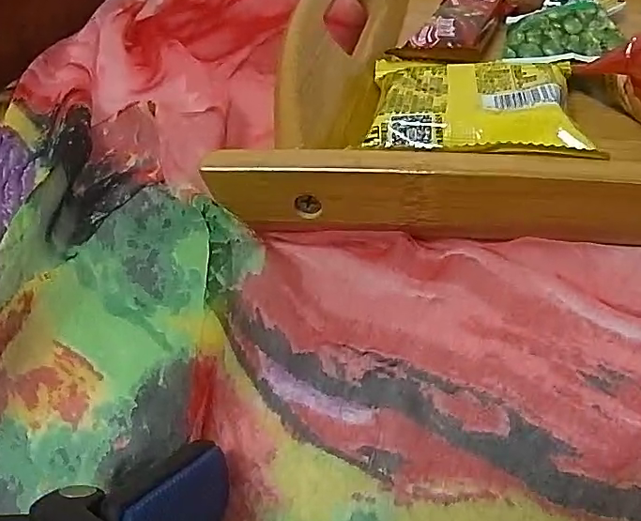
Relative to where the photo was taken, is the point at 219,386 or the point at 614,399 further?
the point at 219,386

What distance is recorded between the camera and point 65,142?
277 millimetres

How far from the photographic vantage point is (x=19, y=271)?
0.21 metres

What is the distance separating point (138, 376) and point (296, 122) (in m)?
0.09

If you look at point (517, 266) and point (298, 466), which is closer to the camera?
point (298, 466)

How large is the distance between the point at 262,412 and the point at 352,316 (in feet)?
0.12

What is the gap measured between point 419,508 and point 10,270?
14.7 cm

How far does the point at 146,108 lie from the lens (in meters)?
0.27

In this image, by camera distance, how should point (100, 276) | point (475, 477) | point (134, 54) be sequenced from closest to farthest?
1. point (475, 477)
2. point (100, 276)
3. point (134, 54)

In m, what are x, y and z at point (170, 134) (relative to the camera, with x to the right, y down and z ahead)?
(-0.058, -0.047, 0.259)

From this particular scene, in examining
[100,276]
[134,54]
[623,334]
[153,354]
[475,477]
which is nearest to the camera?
[475,477]

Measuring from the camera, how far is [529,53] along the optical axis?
0.852 feet

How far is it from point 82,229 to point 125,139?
0.169ft

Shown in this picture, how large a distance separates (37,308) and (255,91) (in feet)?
0.46

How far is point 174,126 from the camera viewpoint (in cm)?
26.1

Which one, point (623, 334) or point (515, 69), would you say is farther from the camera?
point (515, 69)

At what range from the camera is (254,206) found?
0.689 ft

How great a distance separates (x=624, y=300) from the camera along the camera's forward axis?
7.03 inches

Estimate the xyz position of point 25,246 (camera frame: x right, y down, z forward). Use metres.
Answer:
(-0.099, -0.005, 0.219)

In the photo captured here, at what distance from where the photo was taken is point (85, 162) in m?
0.27

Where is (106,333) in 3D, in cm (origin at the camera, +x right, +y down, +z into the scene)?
(-6.5, 2.1, 20.2)

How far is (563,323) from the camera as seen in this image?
176 millimetres

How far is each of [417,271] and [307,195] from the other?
3.9 centimetres
